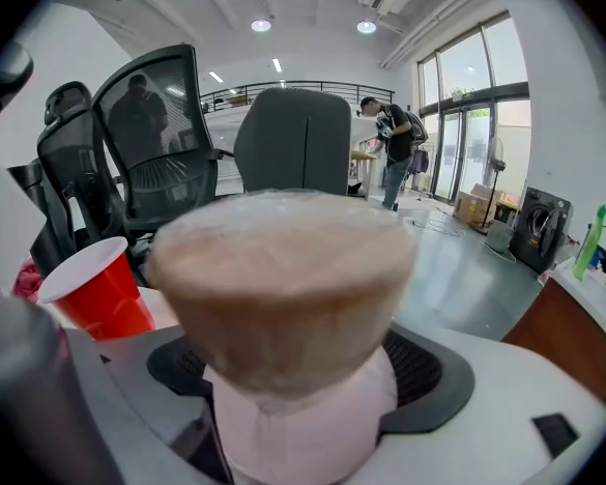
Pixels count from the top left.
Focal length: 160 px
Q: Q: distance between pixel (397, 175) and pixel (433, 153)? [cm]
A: Approx. 311.1cm.
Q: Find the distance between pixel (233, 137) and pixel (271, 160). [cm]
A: Approx. 66.0cm.
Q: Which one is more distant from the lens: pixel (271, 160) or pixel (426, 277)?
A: Pixel (426, 277).
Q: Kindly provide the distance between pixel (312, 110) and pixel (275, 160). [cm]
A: Approx. 18.9cm.
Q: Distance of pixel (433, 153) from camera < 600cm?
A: Yes.
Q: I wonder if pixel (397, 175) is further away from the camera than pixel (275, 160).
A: Yes.
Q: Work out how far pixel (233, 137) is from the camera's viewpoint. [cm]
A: Approx. 83.9cm.
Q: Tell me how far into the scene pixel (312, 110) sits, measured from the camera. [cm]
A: Approx. 37.7cm.
